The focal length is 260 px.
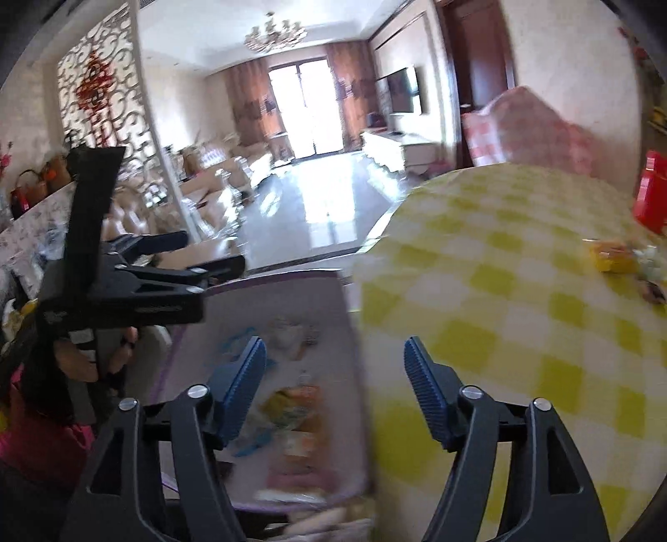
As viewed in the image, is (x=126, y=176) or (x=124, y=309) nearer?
(x=124, y=309)

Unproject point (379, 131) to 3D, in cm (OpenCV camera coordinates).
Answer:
(79.6, -261.7, 406.8)

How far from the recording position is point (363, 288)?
325 mm

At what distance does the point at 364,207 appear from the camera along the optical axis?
2542mm

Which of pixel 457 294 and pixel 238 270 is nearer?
pixel 238 270

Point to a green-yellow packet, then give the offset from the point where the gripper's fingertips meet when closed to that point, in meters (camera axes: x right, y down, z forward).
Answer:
(287, 404), offset (-0.062, 0.128, 0.170)

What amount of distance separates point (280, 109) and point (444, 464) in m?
5.70

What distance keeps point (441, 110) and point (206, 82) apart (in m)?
4.61

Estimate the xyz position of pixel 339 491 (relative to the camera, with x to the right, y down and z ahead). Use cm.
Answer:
(0.5, 24.8, 22.0)

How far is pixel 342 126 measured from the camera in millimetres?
4694

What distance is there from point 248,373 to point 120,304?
93 millimetres

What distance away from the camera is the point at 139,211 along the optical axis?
1209 millimetres

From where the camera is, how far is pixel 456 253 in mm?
343

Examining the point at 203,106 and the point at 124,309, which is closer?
the point at 124,309

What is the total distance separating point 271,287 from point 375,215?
81.85 inches

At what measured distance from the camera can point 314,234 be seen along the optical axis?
2.23 metres

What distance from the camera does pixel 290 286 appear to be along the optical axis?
1.361ft

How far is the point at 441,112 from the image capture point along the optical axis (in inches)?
92.36
